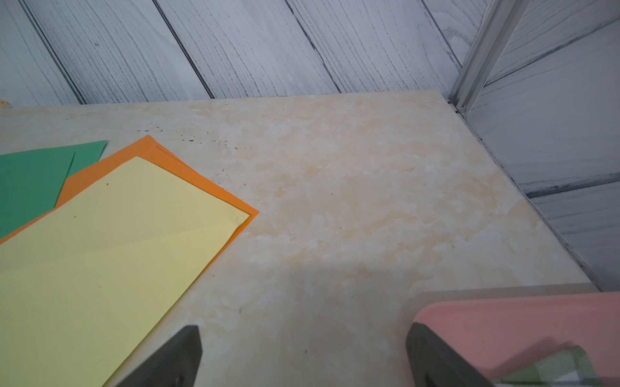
Distance between end-effector fingertips and the top yellow paper at 110,254? Use cm.

It measures 20.1 cm.

